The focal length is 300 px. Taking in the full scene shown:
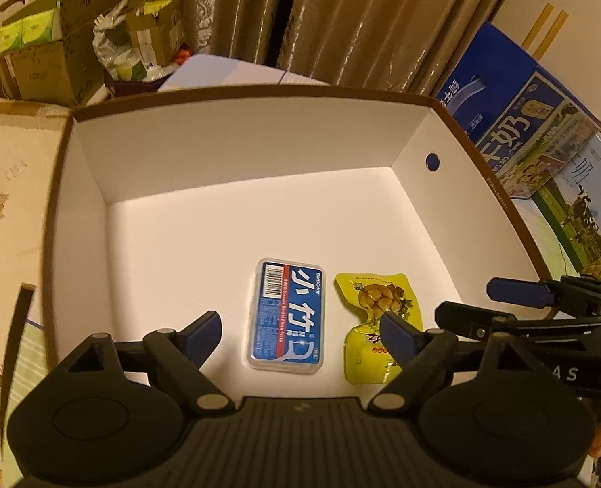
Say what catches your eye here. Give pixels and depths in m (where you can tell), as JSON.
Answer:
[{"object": "blue floss case", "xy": [287, 315], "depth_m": 0.215}, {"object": "white box", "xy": [236, 213], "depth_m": 0.281}, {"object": "yellow snack pouch", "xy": [375, 326]}]

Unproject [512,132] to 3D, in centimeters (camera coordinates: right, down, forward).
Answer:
(24.5, -13.0, 27.1)

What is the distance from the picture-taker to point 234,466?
4.2 centimetres

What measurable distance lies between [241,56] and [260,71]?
109.9 centimetres

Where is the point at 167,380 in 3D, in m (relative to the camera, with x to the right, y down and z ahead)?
(-0.036, 0.037, 0.070)

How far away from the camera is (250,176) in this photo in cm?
29.6

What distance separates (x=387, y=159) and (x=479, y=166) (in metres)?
0.125

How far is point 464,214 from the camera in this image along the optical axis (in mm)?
279

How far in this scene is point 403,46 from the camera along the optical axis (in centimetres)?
103.1

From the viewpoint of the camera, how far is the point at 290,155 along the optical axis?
0.288m

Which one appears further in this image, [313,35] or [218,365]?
[313,35]

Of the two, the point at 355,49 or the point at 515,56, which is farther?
the point at 355,49

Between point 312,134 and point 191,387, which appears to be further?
point 312,134

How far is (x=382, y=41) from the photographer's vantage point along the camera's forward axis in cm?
105.8

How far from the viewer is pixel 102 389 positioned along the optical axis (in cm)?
5.5

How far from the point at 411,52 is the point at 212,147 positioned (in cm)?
121.1

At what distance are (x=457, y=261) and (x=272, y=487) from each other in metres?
0.307

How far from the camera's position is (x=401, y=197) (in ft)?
1.146
